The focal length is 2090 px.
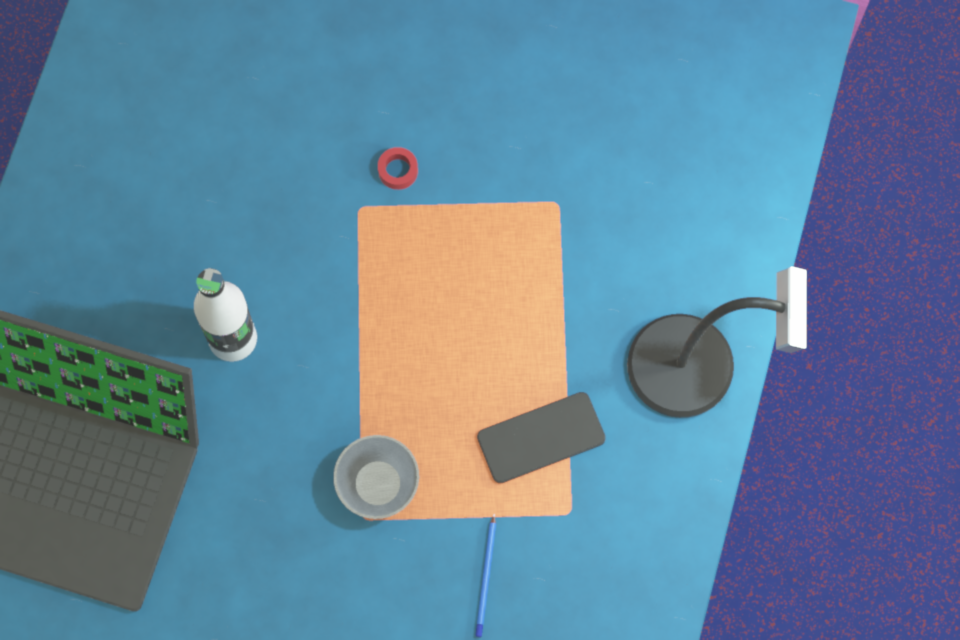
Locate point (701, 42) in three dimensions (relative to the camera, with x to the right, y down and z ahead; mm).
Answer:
(285, -358, 2695)

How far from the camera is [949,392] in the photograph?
333.1cm

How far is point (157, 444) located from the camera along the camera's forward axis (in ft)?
8.297

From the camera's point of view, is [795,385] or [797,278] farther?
[795,385]

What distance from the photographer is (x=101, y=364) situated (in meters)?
2.407

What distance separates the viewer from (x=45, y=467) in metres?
2.519

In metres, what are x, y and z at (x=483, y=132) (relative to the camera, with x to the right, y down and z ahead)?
(0.004, -0.238, 2.658)

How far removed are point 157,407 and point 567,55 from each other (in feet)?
2.298

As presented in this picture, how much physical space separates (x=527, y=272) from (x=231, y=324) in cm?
39.2

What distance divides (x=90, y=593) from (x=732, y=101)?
100.8cm

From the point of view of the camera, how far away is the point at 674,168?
8.678 ft

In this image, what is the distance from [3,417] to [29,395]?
41 mm

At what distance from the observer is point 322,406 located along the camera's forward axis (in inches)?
100.60

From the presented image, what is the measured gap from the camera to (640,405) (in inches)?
100.66

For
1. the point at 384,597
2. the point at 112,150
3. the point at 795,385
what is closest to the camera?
the point at 384,597

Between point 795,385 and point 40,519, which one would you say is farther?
point 795,385

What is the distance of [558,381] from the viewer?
8.414 ft

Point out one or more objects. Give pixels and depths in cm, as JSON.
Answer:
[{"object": "phone", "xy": [541, 437], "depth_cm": 253.6}]
